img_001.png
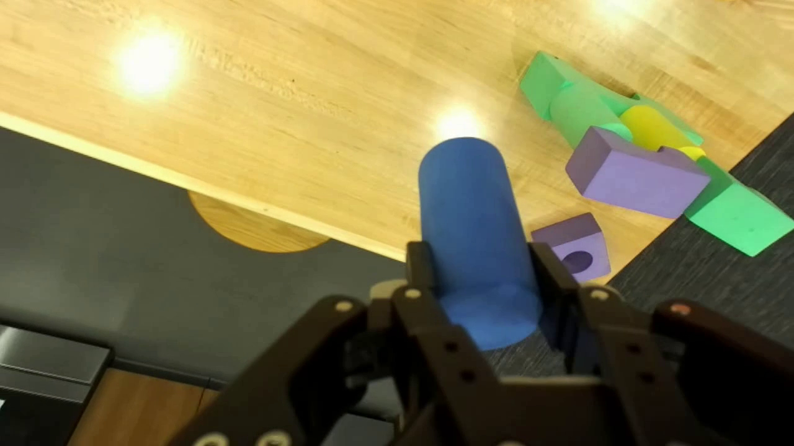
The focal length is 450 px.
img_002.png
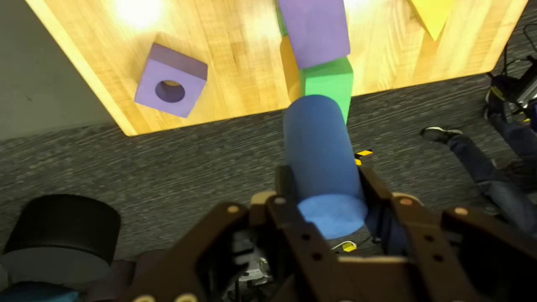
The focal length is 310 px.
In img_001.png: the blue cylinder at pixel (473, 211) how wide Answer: 3.6 cm
